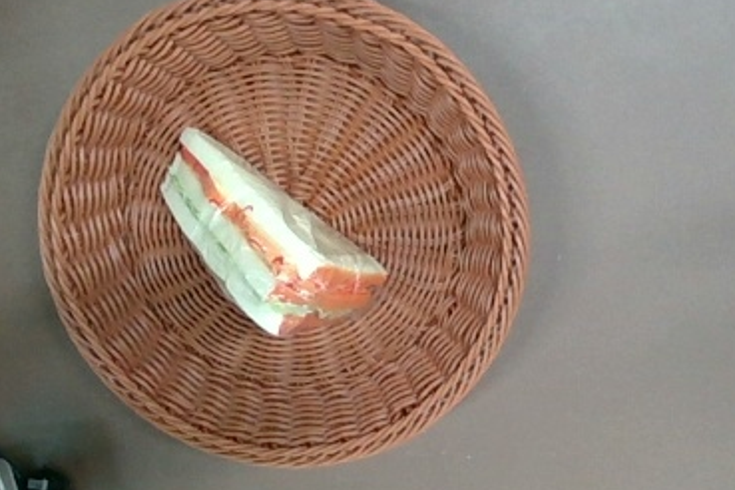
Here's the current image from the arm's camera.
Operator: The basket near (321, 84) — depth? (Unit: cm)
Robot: The depth is 48.1 cm.
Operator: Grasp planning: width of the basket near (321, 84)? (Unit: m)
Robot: 0.290 m, roughly.
